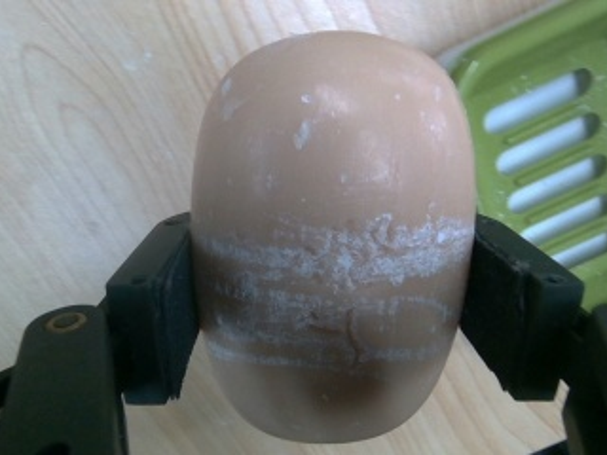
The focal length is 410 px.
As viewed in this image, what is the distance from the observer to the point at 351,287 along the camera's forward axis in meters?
0.076

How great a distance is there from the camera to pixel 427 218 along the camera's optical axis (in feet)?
0.248

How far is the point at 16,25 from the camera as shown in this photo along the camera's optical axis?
140 mm

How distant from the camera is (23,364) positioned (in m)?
0.058

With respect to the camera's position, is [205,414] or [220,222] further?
[205,414]

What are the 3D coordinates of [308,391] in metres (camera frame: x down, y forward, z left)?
(0.033, 0.083, -0.001)

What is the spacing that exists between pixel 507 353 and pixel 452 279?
16 millimetres

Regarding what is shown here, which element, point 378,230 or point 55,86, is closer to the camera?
point 378,230

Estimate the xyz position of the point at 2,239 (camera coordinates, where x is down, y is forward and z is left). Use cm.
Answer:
(0.5, 16.1, 11.9)

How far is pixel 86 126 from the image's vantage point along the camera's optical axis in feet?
0.498

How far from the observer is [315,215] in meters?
0.072

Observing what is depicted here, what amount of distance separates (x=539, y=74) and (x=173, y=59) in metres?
0.136

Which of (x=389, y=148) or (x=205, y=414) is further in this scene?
(x=205, y=414)

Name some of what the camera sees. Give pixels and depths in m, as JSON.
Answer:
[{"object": "soap bar", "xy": [332, 236], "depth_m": 0.073}]

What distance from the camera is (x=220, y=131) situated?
7.6cm

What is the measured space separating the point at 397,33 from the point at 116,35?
0.331ft

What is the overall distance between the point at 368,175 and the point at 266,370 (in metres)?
0.044

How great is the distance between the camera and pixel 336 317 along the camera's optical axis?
0.077 m
